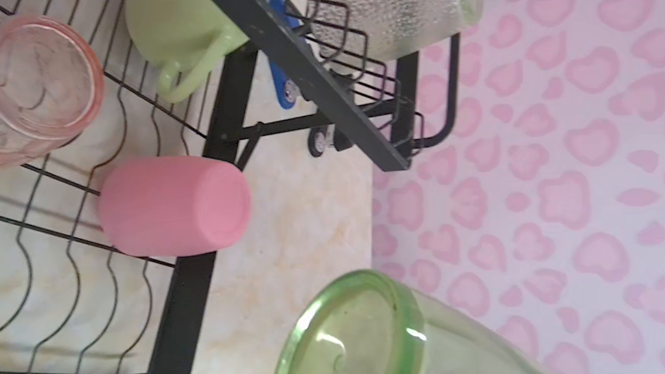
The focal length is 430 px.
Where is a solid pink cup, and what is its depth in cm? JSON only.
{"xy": [176, 203], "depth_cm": 30.0}
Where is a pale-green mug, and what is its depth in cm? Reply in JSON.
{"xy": [184, 34], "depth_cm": 35.0}
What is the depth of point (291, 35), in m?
0.184
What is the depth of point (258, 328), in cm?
52.9
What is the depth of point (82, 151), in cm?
34.8
